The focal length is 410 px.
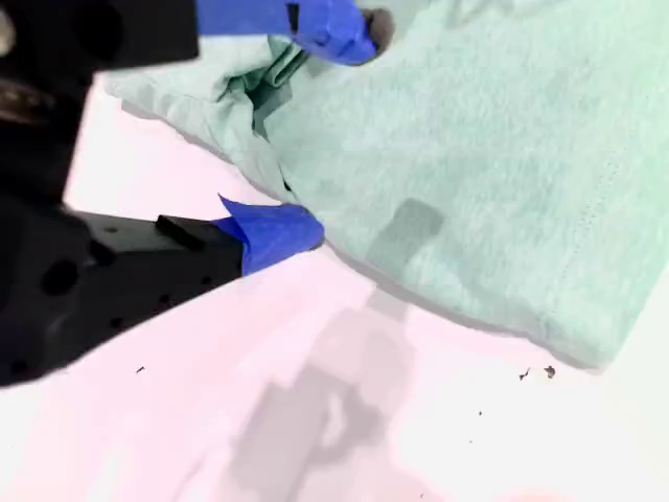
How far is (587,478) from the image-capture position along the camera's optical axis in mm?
87

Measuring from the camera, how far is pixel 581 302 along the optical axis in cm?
9.2

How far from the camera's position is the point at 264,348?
142 mm

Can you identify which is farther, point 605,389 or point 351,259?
point 351,259

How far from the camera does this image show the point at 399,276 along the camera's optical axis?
4.53 inches

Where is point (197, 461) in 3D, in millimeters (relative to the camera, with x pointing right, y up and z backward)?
(-51, -75, -149)

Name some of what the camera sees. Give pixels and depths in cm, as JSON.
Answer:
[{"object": "cloth", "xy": [470, 157], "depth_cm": 11.3}]

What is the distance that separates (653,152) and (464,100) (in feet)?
0.16

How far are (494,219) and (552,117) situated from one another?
30mm

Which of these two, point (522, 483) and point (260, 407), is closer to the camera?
point (522, 483)

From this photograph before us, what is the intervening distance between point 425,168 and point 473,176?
0.54 inches

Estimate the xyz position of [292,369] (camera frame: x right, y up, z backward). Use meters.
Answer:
(-0.015, -0.037, -0.134)

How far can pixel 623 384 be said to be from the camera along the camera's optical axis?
0.283 ft

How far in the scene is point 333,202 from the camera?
130mm

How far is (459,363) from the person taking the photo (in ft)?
0.35

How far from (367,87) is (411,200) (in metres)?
0.04

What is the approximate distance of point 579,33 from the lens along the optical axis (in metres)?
0.10
